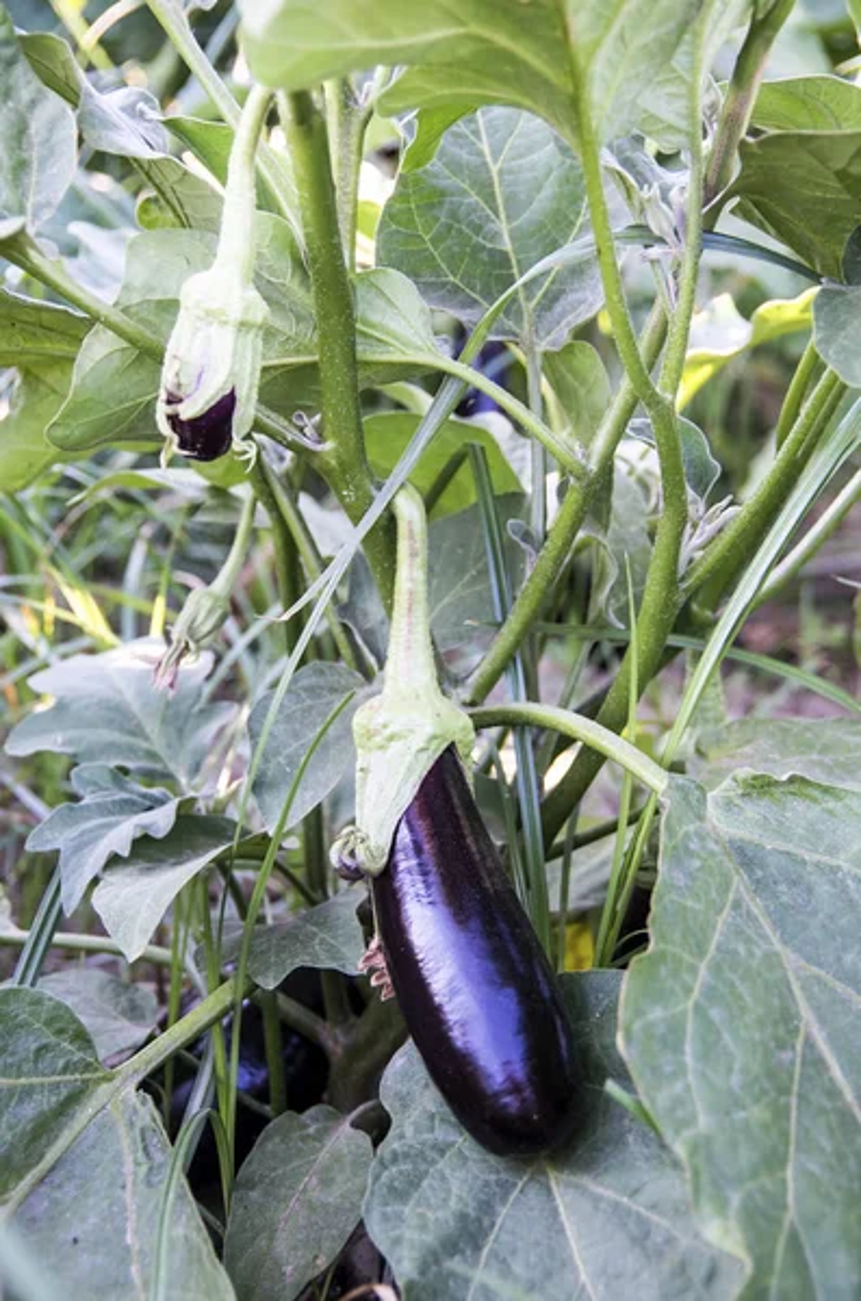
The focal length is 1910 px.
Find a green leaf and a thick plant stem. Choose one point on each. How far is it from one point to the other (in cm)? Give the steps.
Green leaf: at (495, 226), depth ≈ 70.7 cm
Thick plant stem: at (332, 330), depth ≈ 58.6 cm
Offset in the image plane ≈ 8.0 cm
Depth offset = 70.7 - 58.6 = 12.1 cm
Distance = sqrt(offset in the image plane^2 + depth offset^2) = sqrt(8.0^2 + 12.1^2) = 14.5 cm
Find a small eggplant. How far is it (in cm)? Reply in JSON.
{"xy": [476, 972], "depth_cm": 54.5}
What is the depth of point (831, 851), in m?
0.570
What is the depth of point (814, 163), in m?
0.582
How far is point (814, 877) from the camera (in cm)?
56.4
